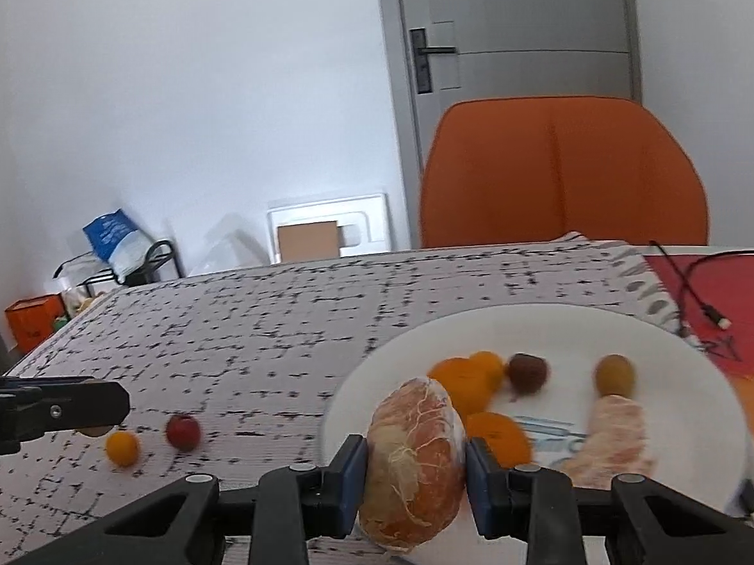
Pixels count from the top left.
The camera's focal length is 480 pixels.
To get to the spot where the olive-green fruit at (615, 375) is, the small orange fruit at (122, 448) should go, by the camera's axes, 11.9 inches right, 2.0 inches up and 0.2 inches back.
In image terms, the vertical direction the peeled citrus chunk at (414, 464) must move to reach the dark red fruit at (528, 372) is up.
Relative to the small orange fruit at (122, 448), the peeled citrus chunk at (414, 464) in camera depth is closer.
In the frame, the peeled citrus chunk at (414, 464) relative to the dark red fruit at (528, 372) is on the left.
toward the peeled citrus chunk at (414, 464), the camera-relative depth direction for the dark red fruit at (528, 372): closer
